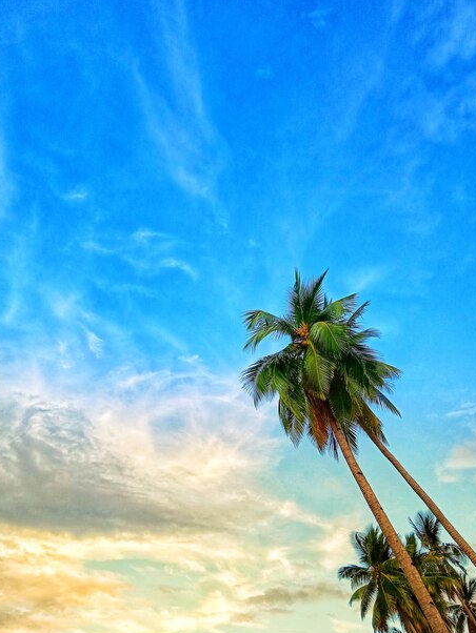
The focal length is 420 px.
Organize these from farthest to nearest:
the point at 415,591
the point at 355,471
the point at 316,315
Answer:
the point at 316,315, the point at 355,471, the point at 415,591

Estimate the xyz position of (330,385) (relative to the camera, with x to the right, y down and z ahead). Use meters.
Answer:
(4.45, 3.33, 20.27)

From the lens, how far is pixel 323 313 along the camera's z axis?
21.4 metres

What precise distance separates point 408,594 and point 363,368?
26326 mm

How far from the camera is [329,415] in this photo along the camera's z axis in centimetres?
1980

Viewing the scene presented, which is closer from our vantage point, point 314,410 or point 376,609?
point 314,410

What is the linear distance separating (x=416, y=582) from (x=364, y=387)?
25.2 feet

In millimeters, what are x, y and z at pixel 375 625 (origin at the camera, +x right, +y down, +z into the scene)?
(12221, 27409, 37295)

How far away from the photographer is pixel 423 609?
1450 cm

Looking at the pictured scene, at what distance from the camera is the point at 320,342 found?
19799 millimetres

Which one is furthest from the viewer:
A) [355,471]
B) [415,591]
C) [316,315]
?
[316,315]

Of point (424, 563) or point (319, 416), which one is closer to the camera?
point (319, 416)

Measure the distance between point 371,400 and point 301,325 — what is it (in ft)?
16.0

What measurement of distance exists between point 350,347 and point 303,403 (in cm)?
357

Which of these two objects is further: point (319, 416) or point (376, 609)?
point (376, 609)

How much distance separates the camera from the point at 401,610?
35.9m

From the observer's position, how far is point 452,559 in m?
39.4

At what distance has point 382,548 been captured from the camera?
1568 inches

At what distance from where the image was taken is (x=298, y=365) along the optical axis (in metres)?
21.0

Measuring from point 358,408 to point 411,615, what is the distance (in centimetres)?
2755

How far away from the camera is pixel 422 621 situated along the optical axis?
35280mm

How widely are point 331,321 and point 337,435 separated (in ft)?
18.4

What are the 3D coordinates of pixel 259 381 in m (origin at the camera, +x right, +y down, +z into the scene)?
(1.09, 3.19, 20.70)
